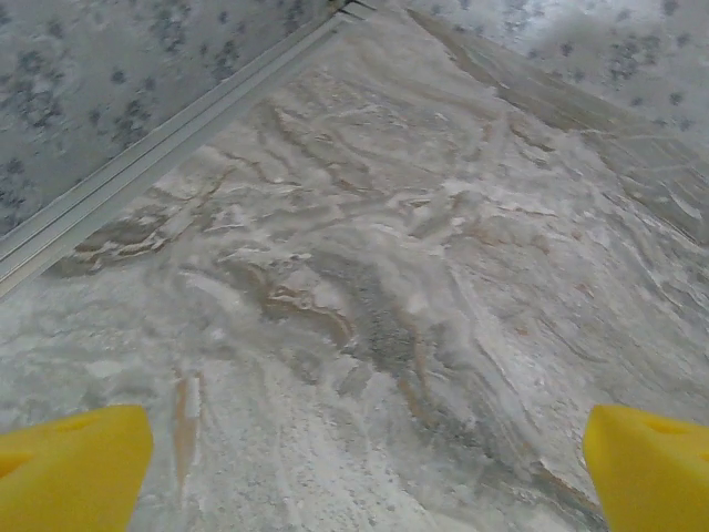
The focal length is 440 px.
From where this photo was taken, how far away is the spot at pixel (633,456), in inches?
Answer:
approx. 3.0 inches
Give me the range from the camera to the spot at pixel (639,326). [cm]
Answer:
approx. 27.9 centimetres
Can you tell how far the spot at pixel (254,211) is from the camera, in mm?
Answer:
approx. 276 millimetres
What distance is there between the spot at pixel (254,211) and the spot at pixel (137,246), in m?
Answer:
approx. 0.071 metres
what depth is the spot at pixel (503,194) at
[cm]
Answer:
approx. 32.4 centimetres
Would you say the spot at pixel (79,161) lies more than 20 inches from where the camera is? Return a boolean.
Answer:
false
